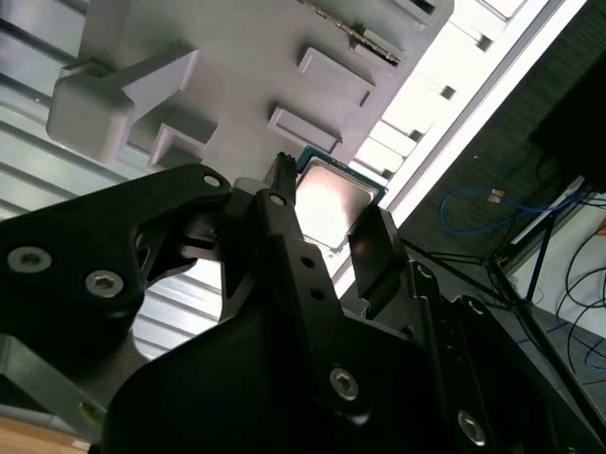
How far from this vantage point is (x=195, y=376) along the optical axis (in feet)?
0.20

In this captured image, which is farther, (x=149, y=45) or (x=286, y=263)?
(x=149, y=45)

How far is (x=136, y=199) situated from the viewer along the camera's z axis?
0.09 meters

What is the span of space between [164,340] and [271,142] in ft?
0.93

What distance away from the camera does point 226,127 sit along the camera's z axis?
0.976 feet

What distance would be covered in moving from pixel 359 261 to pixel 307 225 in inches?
1.05

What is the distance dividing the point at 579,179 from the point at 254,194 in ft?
3.76

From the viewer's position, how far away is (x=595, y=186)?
0.94 metres

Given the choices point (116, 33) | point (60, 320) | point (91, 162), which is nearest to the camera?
point (60, 320)

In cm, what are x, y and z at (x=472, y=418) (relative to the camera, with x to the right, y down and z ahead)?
(3.2, 3.7, 7.0)

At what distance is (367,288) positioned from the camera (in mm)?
137

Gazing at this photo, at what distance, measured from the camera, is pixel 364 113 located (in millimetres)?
290

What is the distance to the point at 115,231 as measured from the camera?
0.256 ft

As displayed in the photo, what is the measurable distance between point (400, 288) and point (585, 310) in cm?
166.6

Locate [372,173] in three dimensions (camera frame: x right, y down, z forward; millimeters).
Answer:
(61, -44, 327)

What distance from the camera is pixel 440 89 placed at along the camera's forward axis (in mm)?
287

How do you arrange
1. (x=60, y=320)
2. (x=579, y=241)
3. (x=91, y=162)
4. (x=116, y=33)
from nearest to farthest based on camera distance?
(x=60, y=320) < (x=116, y=33) < (x=91, y=162) < (x=579, y=241)

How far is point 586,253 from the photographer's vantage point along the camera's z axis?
1.24 metres

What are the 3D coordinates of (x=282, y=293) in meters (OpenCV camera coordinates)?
(-0.004, 0.015, 0.081)

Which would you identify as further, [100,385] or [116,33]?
[116,33]

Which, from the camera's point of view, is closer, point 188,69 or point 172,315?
point 188,69

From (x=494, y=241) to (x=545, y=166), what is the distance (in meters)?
0.32

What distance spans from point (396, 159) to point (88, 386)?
29.4 cm
